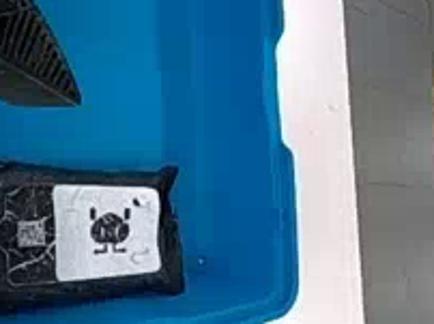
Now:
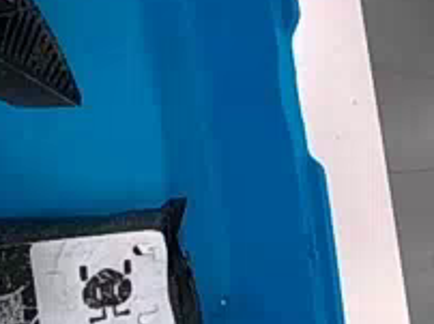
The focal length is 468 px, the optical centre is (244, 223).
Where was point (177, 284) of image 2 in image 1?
[165, 234]
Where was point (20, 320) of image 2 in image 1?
[41, 242]
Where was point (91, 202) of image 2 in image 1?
[100, 163]
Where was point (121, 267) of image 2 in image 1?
[122, 213]
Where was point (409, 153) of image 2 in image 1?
[391, 167]
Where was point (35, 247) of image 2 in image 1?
[57, 189]
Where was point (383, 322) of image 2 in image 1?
[338, 300]
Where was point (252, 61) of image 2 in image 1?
[242, 61]
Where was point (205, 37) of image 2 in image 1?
[205, 38]
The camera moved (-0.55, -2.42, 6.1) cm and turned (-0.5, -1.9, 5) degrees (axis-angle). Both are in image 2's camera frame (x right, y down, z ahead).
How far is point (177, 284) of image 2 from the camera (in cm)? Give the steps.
In image 1: (165, 234)
Lens distortion: small
Corrected for the turn = (165, 234) rotated by (0.5, 1.9, -5) degrees = (182, 236)
Shift in y = 236 − 284 = -48 px
Pixels from centre = 236 − 223 = 13 px
Depth = (focal length × move down − pixels from centre × move ahead) ÷ shift = (468 × (-2.42) − 13 × 6.1) ÷ (-48) = (-1132.56 − 79.3) ÷ (-48) = -1211.86 ÷ (-48) = 25.2 cm
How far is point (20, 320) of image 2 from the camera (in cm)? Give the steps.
In image 1: (41, 242)
Lens distortion: small
Corrected for the turn = (41, 242) rotated by (0.5, 1.9, -5) degrees = (61, 254)
Shift in y = 254 − 320 = -66 px
Pixels from centre = 254 − 223 = 31 px
Depth = (focal length × move down − pixels from centre × move ahead) ÷ shift = (468 × (-2.42) − 31 × 6.1) ÷ (-66) = (-1132.56 − 189.1) ÷ (-66) = -1321.66 ÷ (-66) = 20.0 cm
